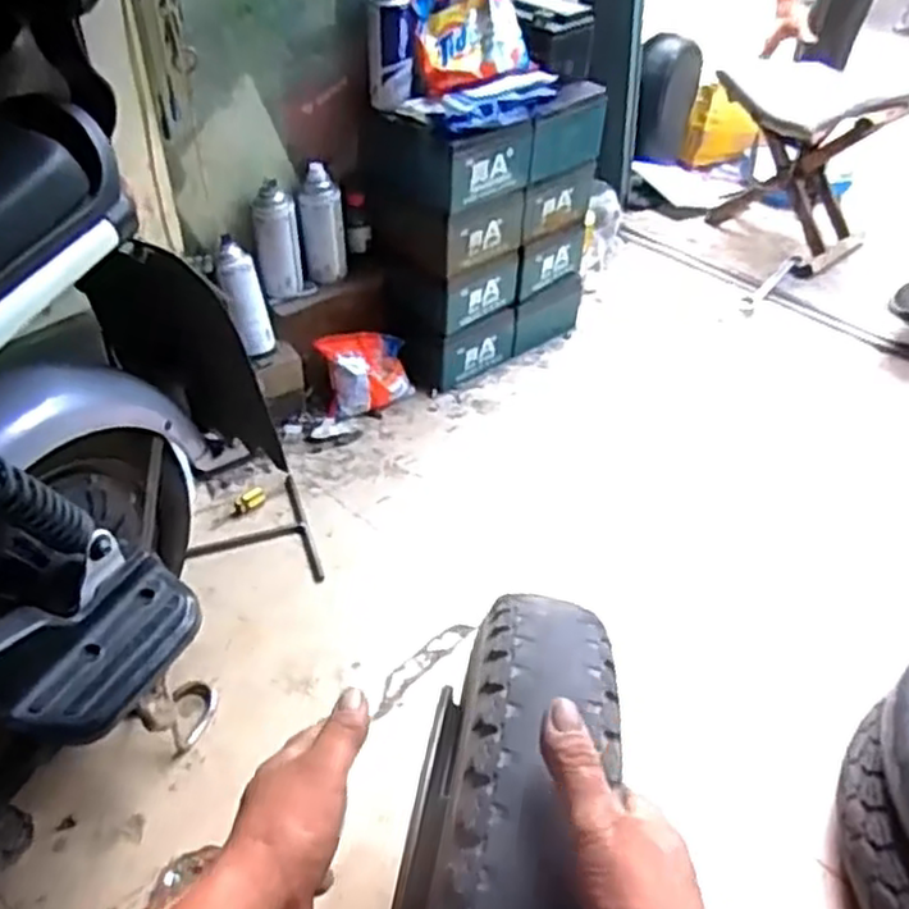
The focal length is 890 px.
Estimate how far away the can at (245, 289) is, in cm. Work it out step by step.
Opposite edges: (224, 235), (262, 357)
True size ≈ 17.8 cm
Size in pixels = sqrt((262 - 224)^2 + (357 - 235)^2) = 128 px
Depth = focal length * true size / size in pixels = 890 * 17.8 / 128 = 123.8 cm
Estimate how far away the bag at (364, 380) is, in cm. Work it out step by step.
Opposite edges: (354, 332), (376, 413)
True size ≈ 12.8 cm
Size in pixels = sqrt((376 - 354)^2 + (413 - 332)^2) = 84 px
Depth = focal length * true size / size in pixels = 890 * 12.8 / 84 = 135.6 cm
